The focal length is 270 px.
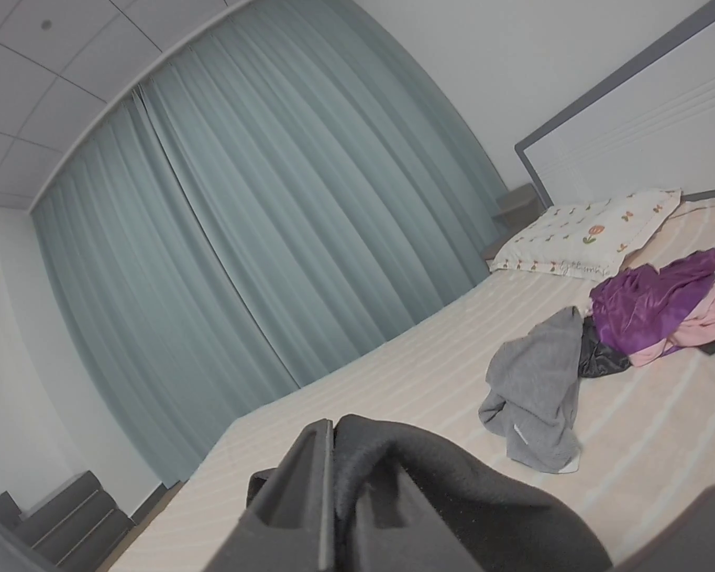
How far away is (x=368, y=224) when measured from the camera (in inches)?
58.41

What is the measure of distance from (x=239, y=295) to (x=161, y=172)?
3.309 feet

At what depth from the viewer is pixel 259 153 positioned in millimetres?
1443

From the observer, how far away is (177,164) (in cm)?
143.7

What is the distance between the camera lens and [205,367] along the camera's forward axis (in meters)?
1.543

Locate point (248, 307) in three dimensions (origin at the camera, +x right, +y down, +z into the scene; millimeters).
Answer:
(-640, 129, 1511)

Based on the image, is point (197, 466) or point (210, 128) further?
point (197, 466)

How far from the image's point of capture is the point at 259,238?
58.31 inches

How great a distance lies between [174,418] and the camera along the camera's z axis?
158.2cm

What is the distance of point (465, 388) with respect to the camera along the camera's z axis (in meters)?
0.581

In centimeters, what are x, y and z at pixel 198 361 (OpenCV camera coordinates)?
(-101.8, 49.4, 153.9)

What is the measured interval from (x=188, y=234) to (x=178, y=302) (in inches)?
17.33

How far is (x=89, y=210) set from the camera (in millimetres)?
1452

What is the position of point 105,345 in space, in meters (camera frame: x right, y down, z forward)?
(-1.915, 0.470, 1.533)

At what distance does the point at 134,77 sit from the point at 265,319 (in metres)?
2.136

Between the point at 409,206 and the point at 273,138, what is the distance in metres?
0.892

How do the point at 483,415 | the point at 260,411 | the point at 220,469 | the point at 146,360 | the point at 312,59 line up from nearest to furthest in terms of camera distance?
1. the point at 483,415
2. the point at 220,469
3. the point at 260,411
4. the point at 312,59
5. the point at 146,360

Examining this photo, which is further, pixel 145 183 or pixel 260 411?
pixel 145 183

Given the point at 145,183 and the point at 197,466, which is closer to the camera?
the point at 145,183

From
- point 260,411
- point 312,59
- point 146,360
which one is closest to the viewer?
point 260,411

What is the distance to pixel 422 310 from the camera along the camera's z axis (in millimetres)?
1522

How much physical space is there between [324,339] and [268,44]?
6.492ft

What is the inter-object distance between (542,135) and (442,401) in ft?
3.762
